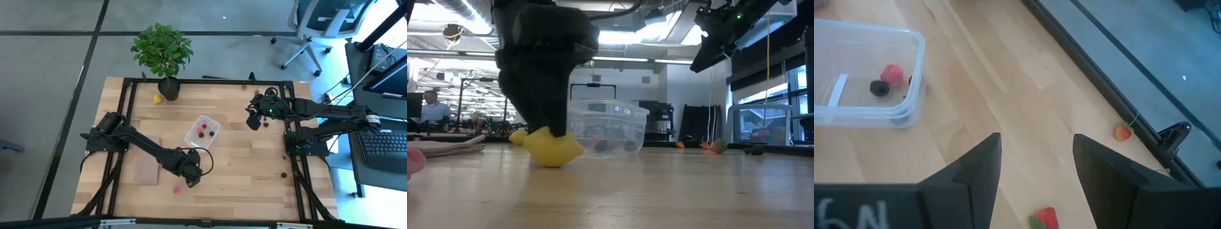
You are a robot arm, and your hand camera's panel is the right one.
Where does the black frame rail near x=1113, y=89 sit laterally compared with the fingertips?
right 0.156 m

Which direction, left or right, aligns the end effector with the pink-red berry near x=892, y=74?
left

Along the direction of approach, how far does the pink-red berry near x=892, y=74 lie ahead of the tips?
0.209 m

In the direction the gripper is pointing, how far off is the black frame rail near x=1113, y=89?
0.257 m

